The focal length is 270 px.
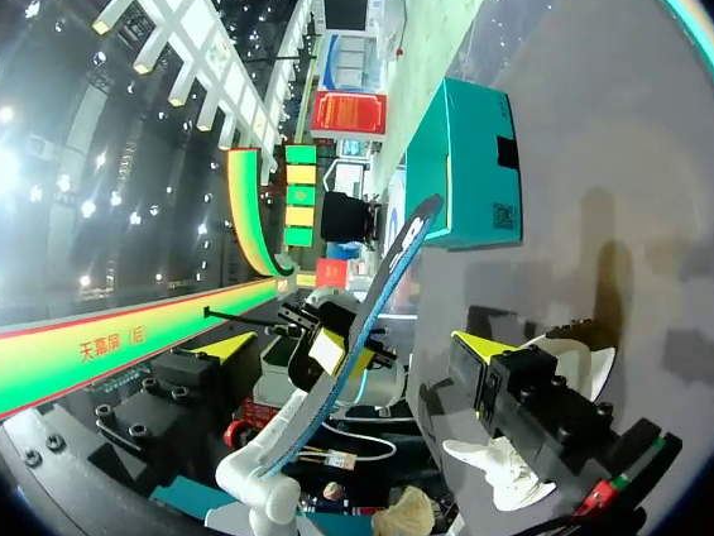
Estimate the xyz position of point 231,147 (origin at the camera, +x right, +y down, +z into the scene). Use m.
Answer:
(-3.627, -3.403, 6.550)

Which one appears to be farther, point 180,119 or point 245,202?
point 245,202

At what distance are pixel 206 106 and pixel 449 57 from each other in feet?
18.974

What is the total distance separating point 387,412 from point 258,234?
6701mm

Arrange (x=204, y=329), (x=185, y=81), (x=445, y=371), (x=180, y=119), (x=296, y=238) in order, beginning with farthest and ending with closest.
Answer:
(x=296, y=238) → (x=204, y=329) → (x=180, y=119) → (x=185, y=81) → (x=445, y=371)

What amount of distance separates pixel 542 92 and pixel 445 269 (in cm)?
56.8

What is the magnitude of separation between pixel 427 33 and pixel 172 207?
6.363 meters

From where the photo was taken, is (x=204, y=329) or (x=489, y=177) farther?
(x=204, y=329)

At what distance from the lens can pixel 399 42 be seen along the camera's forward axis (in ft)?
14.941

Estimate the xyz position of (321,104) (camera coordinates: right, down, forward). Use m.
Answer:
(-1.007, -4.597, 6.516)

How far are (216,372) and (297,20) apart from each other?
9.990 m

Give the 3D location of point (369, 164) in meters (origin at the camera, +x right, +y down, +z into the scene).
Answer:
(0.365, -2.934, 7.258)

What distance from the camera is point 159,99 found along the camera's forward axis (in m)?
3.717

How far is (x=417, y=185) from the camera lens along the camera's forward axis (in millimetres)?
745

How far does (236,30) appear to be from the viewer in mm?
4687

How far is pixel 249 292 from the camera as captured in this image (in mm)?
7913

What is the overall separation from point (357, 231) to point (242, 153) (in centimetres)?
394.2

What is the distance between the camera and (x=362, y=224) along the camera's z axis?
23.685 ft

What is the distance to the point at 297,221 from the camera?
8016mm

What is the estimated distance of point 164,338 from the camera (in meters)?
5.151

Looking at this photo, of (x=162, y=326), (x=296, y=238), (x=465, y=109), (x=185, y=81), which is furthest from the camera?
(x=296, y=238)

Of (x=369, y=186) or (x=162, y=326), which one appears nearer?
(x=162, y=326)

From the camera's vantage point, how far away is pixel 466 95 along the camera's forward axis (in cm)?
38.3
